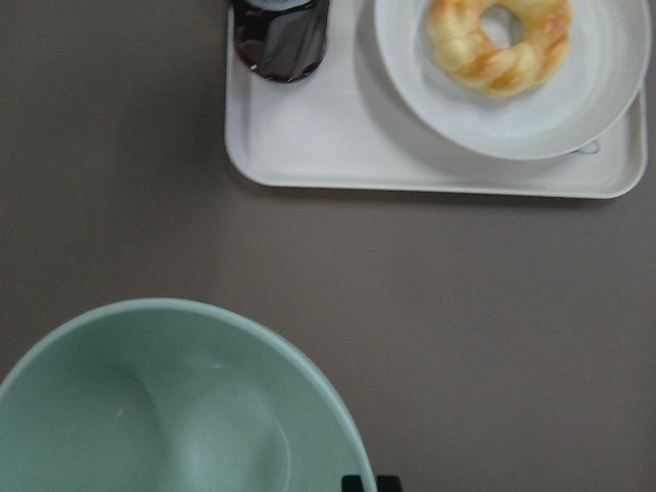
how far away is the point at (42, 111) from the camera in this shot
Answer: 32.7 cm
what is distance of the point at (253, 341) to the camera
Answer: 17.6 cm
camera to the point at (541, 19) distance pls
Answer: 34.0 cm
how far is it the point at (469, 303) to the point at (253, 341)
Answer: 20.9 cm
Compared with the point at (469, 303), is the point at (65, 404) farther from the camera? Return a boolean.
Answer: false
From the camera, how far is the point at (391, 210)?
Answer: 34.0 cm
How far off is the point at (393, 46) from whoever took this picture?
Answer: 33.4 cm
